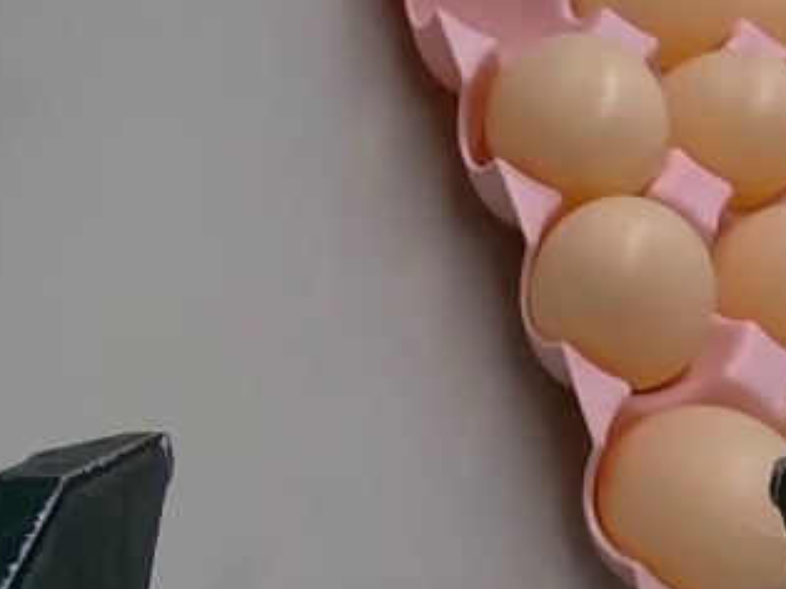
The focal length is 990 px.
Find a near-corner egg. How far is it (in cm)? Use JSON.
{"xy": [625, 278], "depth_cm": 19.6}
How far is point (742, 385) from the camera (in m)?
0.206
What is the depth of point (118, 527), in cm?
8.7
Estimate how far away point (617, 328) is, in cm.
19.9
